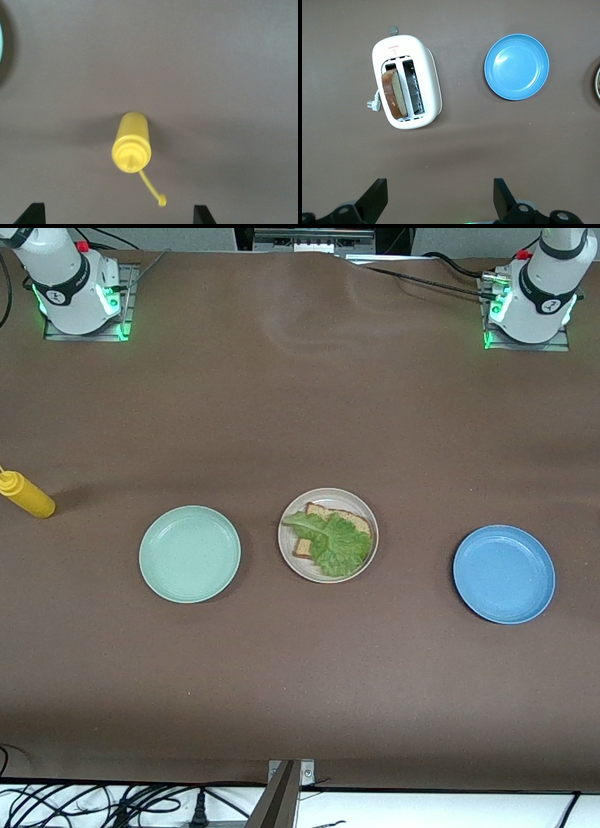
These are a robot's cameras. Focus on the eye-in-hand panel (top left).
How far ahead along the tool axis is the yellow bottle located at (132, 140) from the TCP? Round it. About 14 centimeters.
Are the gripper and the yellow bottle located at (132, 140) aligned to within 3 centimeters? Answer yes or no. Yes.
